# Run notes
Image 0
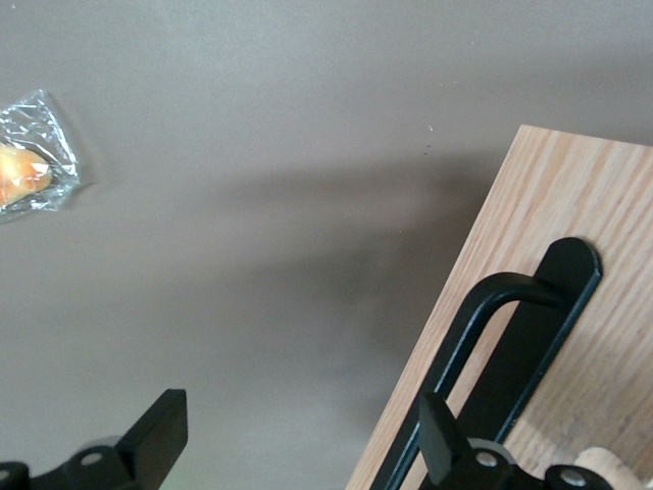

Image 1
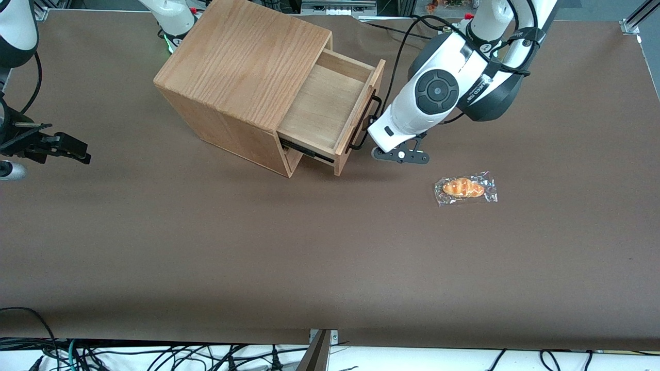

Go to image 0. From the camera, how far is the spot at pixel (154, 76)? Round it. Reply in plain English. The spot at pixel (154, 76) sits about 0.33 m away.
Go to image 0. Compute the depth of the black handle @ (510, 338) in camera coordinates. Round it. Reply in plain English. 0.17 m or so.
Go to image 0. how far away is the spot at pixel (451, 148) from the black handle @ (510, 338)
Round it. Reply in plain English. I get 0.25 m.
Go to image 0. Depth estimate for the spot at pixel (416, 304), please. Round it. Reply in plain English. About 0.44 m from the camera.
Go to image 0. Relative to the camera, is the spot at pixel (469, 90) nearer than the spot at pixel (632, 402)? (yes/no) No.
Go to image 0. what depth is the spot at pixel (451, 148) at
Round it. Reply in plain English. About 0.37 m from the camera.
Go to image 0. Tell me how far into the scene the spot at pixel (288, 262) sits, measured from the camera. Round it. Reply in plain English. Maybe 0.40 m.
